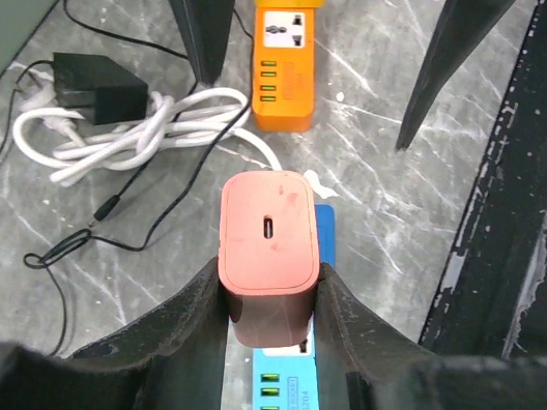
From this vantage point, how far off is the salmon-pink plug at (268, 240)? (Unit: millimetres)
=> 126 millimetres.
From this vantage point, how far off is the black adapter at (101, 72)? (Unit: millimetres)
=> 348 millimetres.
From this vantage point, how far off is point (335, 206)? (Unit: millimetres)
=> 371 millimetres.
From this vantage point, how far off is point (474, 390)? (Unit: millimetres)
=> 31 millimetres.
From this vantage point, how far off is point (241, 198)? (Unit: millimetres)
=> 134 millimetres.
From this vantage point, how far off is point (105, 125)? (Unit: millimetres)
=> 393 millimetres.
